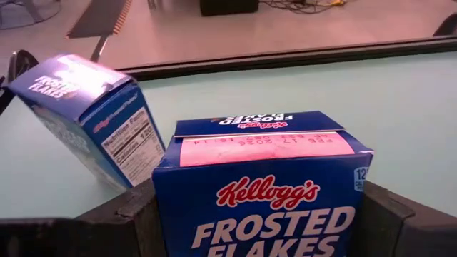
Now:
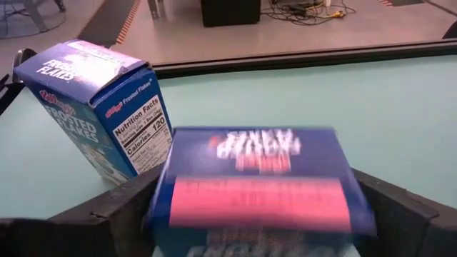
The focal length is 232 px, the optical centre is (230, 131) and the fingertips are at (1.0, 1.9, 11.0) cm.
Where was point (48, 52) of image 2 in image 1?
[40, 67]
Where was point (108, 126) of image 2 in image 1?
[96, 140]
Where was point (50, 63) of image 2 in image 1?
[41, 79]
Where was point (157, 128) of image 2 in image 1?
[145, 137]
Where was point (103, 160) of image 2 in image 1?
[96, 167]
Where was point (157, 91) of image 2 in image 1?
[143, 103]
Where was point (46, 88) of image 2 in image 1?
[38, 104]
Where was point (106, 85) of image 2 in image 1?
[93, 102]
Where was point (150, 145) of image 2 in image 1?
[138, 152]
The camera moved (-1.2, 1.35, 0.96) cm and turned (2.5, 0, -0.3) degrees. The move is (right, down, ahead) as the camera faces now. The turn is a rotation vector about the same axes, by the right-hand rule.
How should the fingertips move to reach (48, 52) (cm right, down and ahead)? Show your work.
In image 1: (40, 67)
Lens distortion: small
Without the rotation = (40, 67) rotated by (-2.5, 0, 0.3) degrees = (42, 77)
Shift in y = 77 - 52 = 25 px
Pixels from centre = 77 - 131 = -54 px
Depth = (focal length * move down - pixels from centre * move ahead) / shift = (232 * 1.35 - (-54) * 0.96) / 25 = (313.2 - (-51.84)) / 25 = 365.04 / 25 = 14.6 cm
Right of the camera = (x - centre x) * depth / focal length = (48 - 230) * 14.6 / 232 = -11.5 cm
Down from the camera = (y - centre y) * depth / focal length = (52 - 131) * 14.6 / 232 = -5.0 cm
From the fingertips = (right, down, depth) - fingertips = (-11.5, -5.0, 14.6) - (1.0, 1.9, 11.0) = (-12.5, -6.9, 3.6) cm
If I closed now, would that point be between the fingertips? no
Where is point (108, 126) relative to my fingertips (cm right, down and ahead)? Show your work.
In image 1: (96, 140)
Lens distortion: small
Without the rotation = (96, 140) rotated by (-2.5, 0, 0.3) degrees = (96, 149)
Shift in y = 149 - 126 = 23 px
Pixels from centre = 149 - 131 = 18 px
Depth = (focal length * move down - pixels from centre * move ahead) / shift = (232 * 1.35 - 18 * 0.96) / 23 = (313.2 - 17.28) / 23 = 295.92 / 23 = 12.9 cm
Right of the camera = (x - centre x) * depth / focal length = (108 - 230) * 12.9 / 232 = -6.8 cm
Down from the camera = (y - centre y) * depth / focal length = (126 - 131) * 12.9 / 232 = -0.3 cm
From the fingertips = (right, down, depth) - fingertips = (-6.8, -0.3, 12.9) - (1.0, 1.9, 11.0) = (-7.8, -2.2, 1.9) cm
If I closed now, would that point be between the fingertips? no
